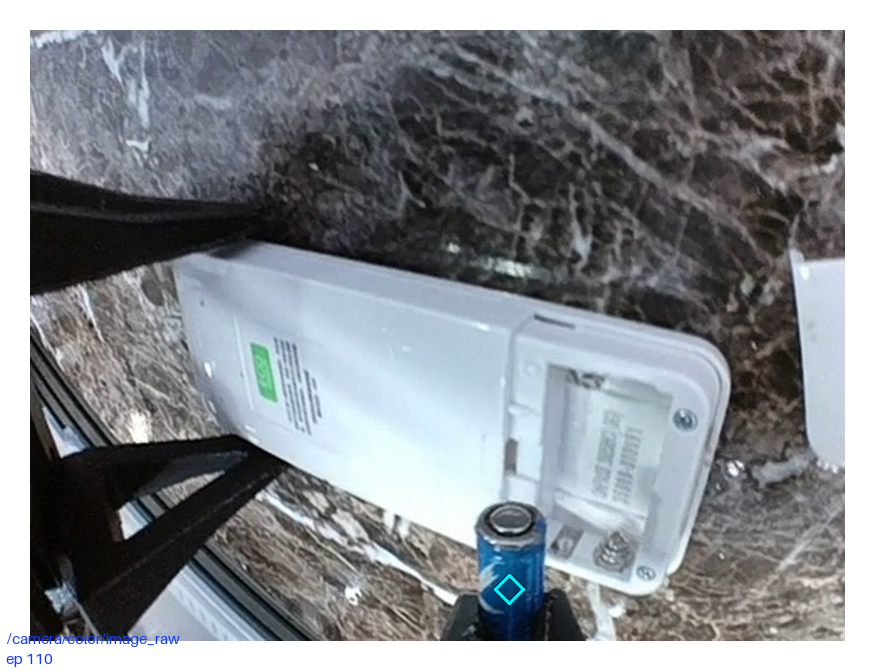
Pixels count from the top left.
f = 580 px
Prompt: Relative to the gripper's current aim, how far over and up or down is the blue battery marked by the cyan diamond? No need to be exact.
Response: left: 0.00 meters; up: 0.02 meters

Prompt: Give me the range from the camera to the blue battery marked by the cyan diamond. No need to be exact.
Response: ~0.08 meters

